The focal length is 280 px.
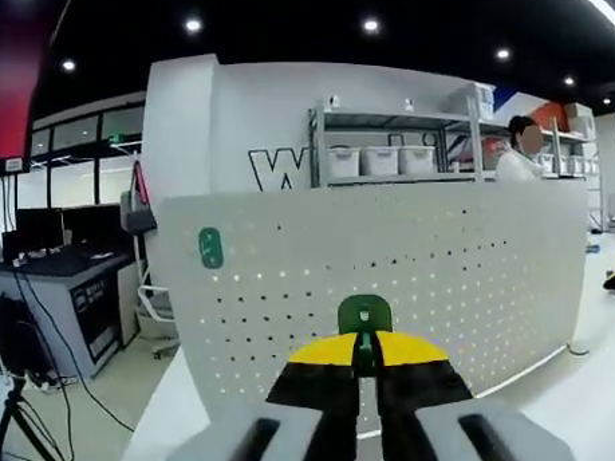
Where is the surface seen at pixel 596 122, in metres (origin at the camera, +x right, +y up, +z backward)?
(5.397, 1.934, -2.914)

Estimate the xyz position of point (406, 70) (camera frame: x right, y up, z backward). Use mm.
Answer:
(1092, 1851, -2749)

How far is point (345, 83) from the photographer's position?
2.679m

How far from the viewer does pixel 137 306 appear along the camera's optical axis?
2.186 meters

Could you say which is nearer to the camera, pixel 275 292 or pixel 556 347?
pixel 275 292

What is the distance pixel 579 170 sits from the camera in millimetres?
2487

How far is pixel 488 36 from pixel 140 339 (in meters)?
4.781

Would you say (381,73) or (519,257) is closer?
(519,257)

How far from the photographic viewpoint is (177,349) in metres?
1.979

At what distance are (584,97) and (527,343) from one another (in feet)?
18.281

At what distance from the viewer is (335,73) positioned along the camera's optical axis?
2662mm

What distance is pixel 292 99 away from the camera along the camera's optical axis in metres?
2.643

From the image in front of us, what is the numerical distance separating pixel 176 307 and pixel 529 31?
12.528 ft

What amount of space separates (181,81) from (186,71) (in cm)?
10.7

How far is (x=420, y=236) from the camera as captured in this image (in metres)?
0.319

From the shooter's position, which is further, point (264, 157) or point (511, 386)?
point (264, 157)

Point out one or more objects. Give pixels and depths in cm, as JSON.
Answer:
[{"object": "white perforated mounting plate", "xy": [434, 275], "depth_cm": 32.7}]

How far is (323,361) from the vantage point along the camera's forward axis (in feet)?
0.283
